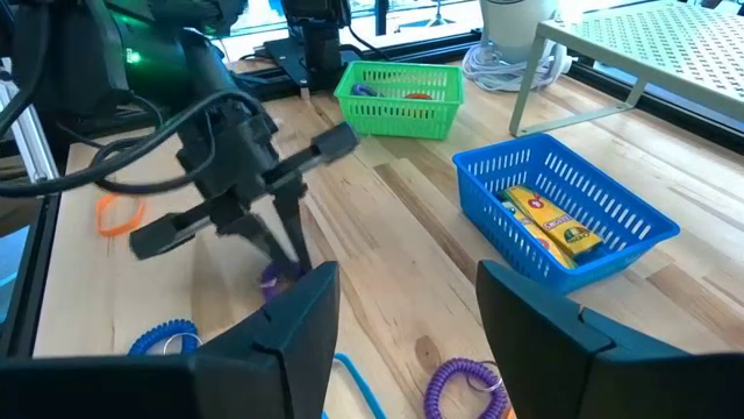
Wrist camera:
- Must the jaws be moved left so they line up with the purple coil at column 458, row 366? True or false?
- False
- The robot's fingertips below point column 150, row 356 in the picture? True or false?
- False
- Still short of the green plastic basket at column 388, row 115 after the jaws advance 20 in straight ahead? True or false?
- False
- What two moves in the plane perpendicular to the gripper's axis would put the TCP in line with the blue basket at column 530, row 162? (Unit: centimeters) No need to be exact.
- 14 cm to the right, then 4 cm down
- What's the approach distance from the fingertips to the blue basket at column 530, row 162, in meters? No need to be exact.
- 0.28 m
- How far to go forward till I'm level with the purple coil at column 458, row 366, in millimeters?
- 103 mm
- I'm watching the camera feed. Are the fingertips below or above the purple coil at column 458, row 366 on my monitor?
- Above
